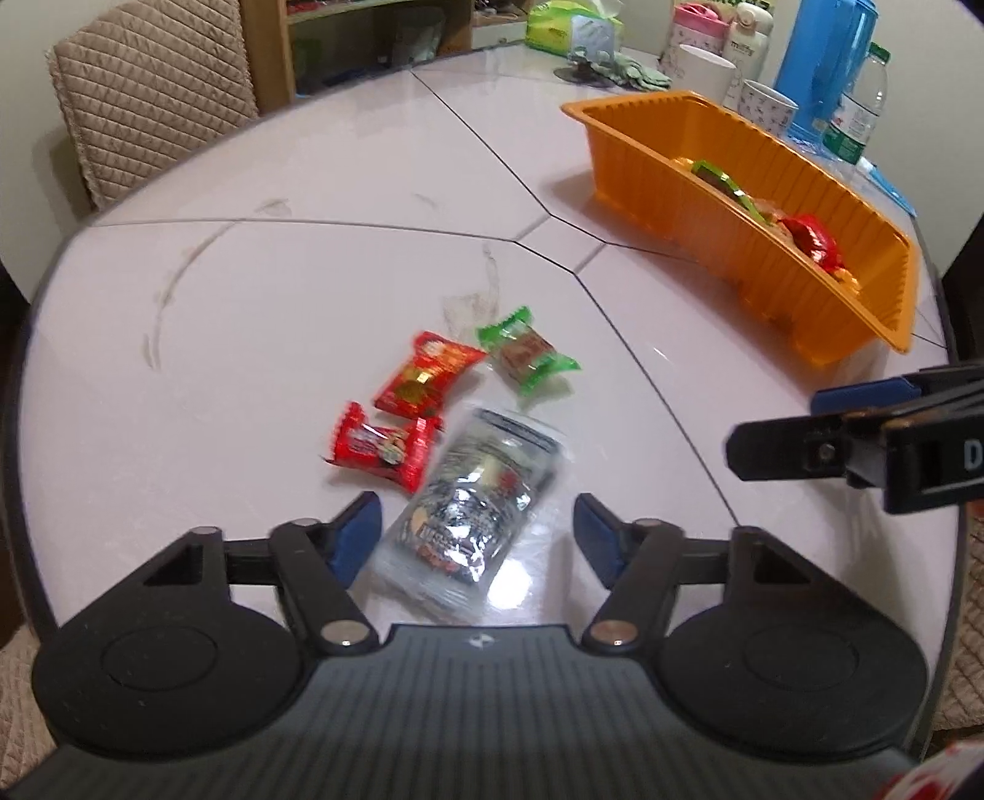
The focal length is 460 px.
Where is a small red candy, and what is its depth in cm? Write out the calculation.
Position in the image: (394, 454)
Endpoints: (338, 425), (429, 456)
Apparent size = √((429 - 338)² + (456 - 425)²) = 96 px
Actual size ≈ 3.9 cm
Distance = focal length · actual size / apparent size = 460 · 3.9 / 96 = 18.7 cm
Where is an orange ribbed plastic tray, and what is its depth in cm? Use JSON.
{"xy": [743, 251], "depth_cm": 23.8}
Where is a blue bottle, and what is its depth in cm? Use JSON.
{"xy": [804, 73], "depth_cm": 43.0}
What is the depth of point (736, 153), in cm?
34.7
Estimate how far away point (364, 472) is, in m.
0.189
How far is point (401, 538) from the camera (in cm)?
15.2
